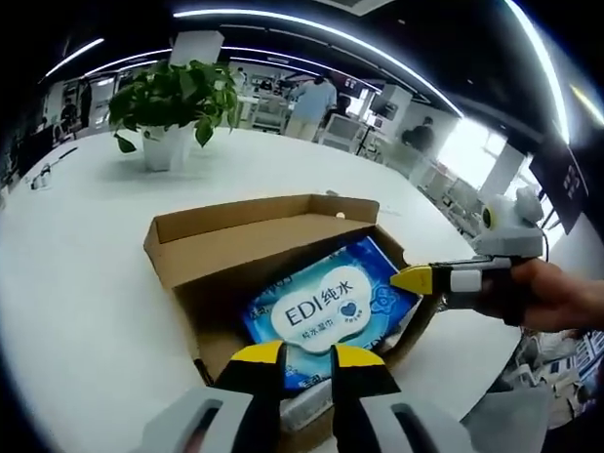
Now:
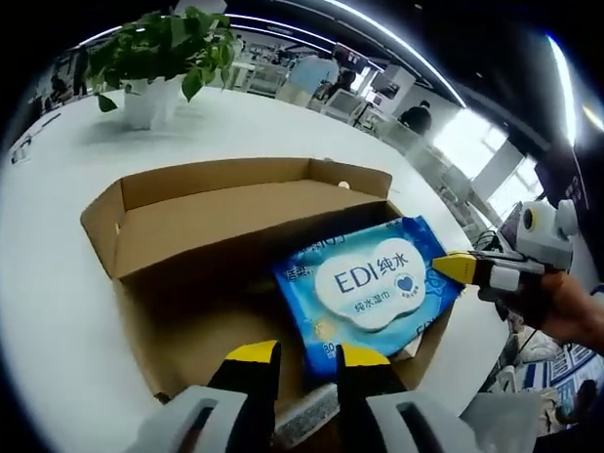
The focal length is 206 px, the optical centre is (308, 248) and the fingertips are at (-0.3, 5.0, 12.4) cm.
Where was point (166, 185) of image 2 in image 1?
[193, 223]
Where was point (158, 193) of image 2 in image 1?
[187, 230]
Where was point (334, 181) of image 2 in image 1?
[332, 212]
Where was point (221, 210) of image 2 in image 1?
[241, 243]
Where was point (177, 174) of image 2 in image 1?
[202, 214]
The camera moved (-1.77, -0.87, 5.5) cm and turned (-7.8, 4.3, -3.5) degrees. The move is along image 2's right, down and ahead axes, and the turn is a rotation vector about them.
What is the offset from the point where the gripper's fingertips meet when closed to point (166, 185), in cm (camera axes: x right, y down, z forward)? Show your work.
Same point in image 1: (193, 223)
Lens distortion: too large to triangulate
Estimated depth ≈ 19.0 cm
Right of the camera ≈ -16.7 cm
Down from the camera ≈ -7.4 cm
Offset = (right, down, depth) − fingertips = (-16.7, -7.4, 19.0) − (-0.3, 5.0, 12.4) = (-16.4, -12.4, 6.6) cm
Is that point where the fingertips would close? no
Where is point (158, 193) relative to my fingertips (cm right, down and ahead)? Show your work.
Same point in image 1: (187, 230)
Lens distortion: too large to triangulate
Estimated depth ≈ 18.6 cm
Right of the camera ≈ -17.4 cm
Down from the camera ≈ -6.3 cm
Offset = (right, down, depth) − fingertips = (-17.4, -6.3, 18.6) − (-0.3, 5.0, 12.4) = (-17.1, -11.3, 6.2) cm
Is that point where the fingertips would close? no
